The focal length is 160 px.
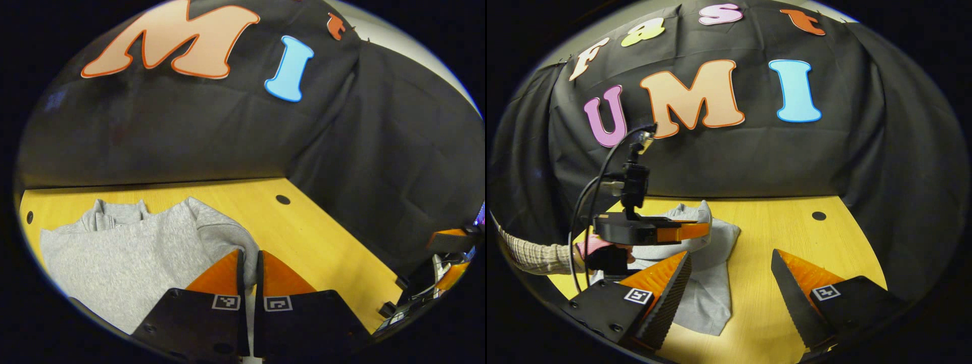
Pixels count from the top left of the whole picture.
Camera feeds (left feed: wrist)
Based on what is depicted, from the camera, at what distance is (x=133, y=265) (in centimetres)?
18.5

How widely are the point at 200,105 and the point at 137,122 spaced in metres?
0.14

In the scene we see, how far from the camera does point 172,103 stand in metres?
0.28

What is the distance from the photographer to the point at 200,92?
29.1 centimetres

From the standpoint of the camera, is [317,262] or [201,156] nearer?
[317,262]

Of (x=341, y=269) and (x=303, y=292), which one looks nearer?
(x=303, y=292)

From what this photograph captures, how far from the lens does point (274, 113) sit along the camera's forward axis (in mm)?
422

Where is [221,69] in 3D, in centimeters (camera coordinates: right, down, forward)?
(-5.3, -27.8, 27.0)

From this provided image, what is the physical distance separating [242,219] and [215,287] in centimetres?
31.1

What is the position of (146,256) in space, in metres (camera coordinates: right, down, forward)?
(-0.161, 0.138, 0.205)

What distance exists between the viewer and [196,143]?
1.234ft

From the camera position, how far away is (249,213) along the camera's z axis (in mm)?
417

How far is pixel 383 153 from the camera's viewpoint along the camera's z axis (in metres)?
0.50

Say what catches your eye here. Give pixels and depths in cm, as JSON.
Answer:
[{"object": "grey sleeve", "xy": [228, 237], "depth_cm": 14.8}, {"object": "black cloth wall", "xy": [214, 136], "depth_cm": 38.5}, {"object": "yellow desk", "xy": [305, 233], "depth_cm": 40.1}]

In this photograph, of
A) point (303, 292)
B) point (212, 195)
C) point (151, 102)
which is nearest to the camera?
point (303, 292)

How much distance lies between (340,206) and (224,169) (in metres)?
0.65

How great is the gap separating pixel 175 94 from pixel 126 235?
0.33 metres

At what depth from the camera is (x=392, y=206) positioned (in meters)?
0.50
